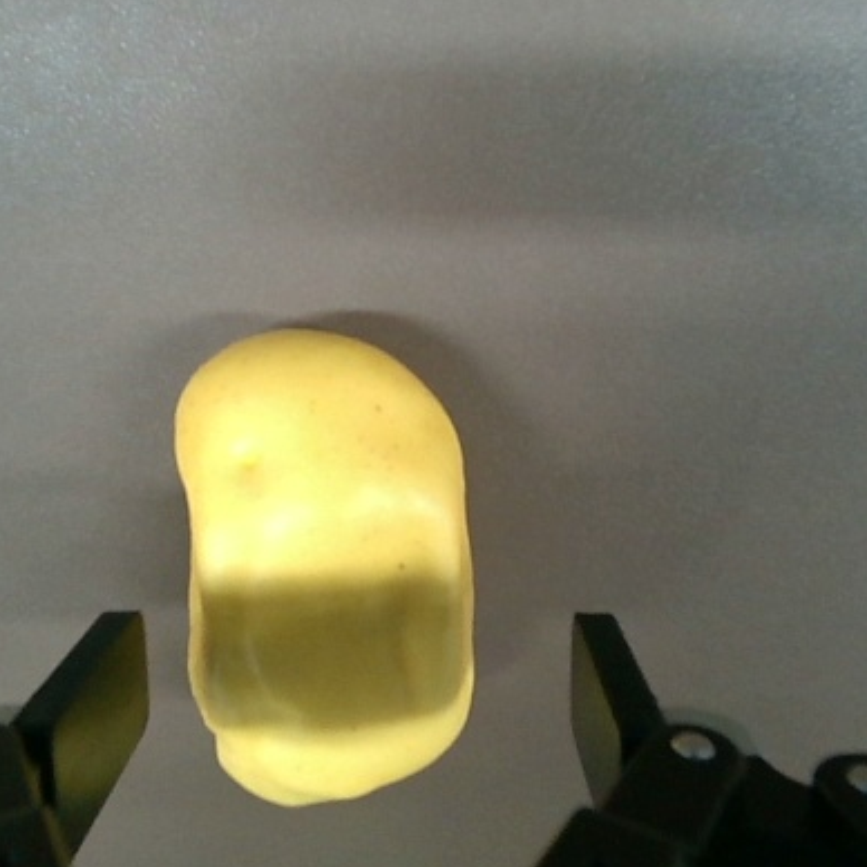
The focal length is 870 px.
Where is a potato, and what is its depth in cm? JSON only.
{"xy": [320, 456], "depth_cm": 14.8}
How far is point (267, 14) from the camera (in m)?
0.158
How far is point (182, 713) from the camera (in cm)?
19.6
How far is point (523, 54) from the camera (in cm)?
16.0
